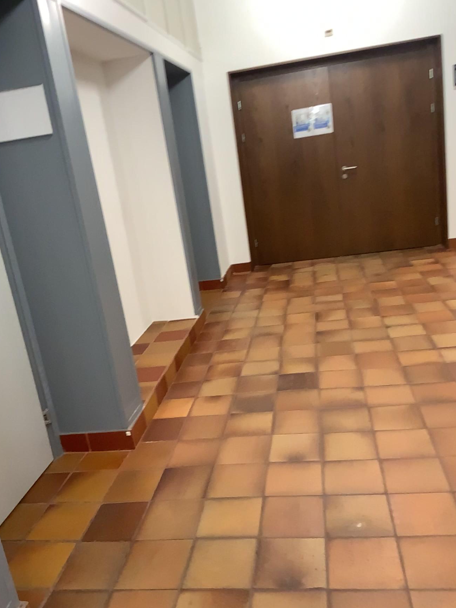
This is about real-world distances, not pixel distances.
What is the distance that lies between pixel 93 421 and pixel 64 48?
6.00 feet

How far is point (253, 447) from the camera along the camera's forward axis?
8.90 ft

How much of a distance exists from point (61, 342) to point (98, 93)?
90.4 inches

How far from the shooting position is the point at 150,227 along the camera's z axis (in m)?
4.47

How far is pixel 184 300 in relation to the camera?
4635 millimetres

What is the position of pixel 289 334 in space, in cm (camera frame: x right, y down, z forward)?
(47, 23, 418)

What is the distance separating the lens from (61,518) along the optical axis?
236 cm

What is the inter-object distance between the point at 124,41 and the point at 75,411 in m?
2.35

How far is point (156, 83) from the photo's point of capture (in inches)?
163

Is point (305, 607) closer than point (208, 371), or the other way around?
point (305, 607)

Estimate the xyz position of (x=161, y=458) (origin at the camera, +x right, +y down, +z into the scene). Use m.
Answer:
(-0.33, 0.77, 2.74)

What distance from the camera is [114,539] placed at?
218cm

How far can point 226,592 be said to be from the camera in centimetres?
183

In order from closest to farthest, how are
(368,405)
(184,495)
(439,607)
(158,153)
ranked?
(439,607), (184,495), (368,405), (158,153)

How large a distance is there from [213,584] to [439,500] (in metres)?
0.93

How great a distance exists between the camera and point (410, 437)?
102 inches

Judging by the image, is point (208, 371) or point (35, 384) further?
point (208, 371)

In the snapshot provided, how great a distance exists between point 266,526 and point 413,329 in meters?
2.20

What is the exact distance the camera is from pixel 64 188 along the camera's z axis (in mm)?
2546

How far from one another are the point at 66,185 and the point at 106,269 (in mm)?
455

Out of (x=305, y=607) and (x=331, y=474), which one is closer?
(x=305, y=607)

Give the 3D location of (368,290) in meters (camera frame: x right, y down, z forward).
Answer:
(1.25, -0.12, 4.96)

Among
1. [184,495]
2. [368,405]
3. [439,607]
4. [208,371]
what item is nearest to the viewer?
[439,607]
